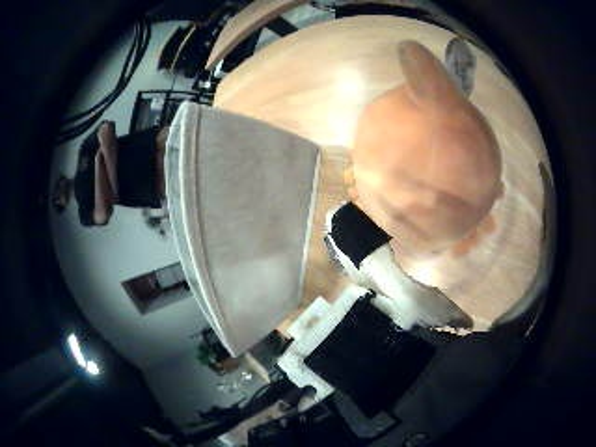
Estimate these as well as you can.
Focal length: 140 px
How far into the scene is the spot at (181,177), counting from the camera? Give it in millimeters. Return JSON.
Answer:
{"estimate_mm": 70}
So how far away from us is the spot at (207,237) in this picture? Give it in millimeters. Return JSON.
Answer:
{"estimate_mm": 93}
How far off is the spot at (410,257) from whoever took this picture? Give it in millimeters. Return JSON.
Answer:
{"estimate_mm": 130}
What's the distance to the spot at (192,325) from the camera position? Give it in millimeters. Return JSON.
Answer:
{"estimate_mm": 2428}
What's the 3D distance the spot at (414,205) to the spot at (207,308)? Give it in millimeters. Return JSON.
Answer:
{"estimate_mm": 382}
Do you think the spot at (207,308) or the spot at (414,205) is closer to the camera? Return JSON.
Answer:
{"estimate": "spot at (414,205)"}
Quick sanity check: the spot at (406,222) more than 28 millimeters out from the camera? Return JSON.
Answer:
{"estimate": true}
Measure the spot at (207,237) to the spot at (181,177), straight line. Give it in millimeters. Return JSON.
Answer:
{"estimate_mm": 46}
